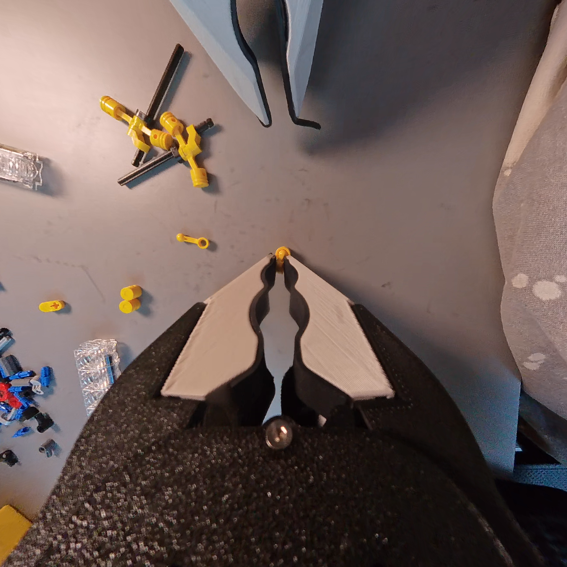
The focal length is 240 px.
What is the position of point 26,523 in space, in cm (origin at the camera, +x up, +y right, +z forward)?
(-23.7, -25.4, 23.5)

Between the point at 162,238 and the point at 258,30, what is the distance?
139mm

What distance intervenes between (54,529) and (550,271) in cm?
19.1

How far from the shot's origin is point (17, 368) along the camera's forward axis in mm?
202

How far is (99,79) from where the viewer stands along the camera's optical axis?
0.494ft

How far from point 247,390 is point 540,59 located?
225 mm

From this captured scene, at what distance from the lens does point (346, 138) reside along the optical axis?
5.79 inches

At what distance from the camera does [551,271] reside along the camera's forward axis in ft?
0.378

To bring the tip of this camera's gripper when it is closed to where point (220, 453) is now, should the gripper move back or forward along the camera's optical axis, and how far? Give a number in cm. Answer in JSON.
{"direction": "back", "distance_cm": 10.4}

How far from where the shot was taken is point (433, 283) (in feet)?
0.529

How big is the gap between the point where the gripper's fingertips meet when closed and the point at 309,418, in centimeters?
12.5

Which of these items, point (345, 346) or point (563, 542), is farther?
point (563, 542)

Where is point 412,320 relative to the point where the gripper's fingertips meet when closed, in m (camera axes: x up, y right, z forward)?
(-0.041, 0.091, 0.015)

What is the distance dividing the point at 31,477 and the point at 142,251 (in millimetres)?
257

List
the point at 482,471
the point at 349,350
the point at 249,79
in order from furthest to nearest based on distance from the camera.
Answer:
the point at 249,79
the point at 349,350
the point at 482,471

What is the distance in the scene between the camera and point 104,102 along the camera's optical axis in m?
0.145

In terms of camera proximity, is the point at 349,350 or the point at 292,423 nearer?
the point at 292,423

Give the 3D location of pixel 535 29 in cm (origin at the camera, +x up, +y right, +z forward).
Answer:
(13.7, 13.6, 12.8)

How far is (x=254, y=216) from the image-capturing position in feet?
0.531

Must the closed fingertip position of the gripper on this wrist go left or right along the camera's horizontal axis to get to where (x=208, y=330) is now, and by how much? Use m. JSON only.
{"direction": "left", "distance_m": 0.026}

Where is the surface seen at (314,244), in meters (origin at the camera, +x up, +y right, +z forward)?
(0.026, 0.021, 0.162)

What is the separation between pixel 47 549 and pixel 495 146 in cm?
23.1

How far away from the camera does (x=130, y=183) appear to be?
0.163 meters

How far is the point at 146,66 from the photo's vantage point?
14.7 centimetres

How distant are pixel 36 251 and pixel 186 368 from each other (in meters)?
0.197

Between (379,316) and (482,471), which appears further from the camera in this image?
(379,316)

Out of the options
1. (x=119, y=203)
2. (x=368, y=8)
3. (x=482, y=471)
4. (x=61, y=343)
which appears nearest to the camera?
(x=482, y=471)
